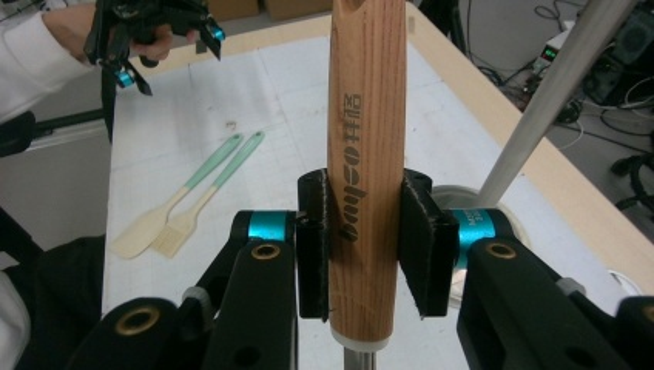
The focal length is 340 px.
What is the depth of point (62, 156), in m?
1.303
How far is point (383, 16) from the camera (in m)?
0.079
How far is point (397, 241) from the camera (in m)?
0.096
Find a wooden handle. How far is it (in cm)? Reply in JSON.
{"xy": [369, 31], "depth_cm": 8.0}
